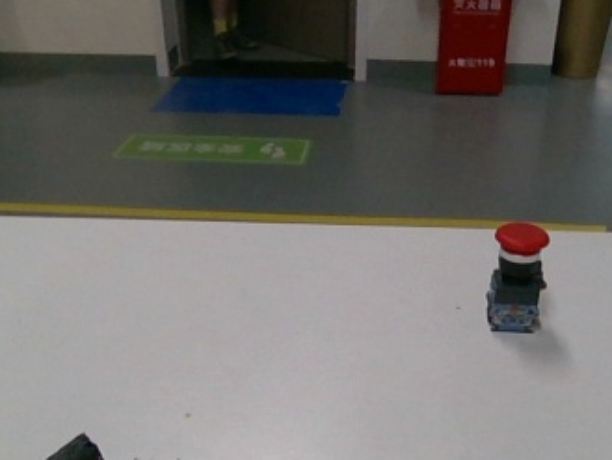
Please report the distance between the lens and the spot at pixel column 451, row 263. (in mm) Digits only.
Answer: 627
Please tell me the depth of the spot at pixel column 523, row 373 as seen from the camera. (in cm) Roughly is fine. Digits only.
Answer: 49
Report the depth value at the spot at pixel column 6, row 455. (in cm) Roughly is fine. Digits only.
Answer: 43
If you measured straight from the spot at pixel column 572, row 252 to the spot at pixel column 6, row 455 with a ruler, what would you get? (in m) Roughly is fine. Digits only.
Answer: 0.48
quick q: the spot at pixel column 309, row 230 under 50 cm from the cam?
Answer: Nope.
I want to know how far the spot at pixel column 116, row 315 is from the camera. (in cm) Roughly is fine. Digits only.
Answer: 57
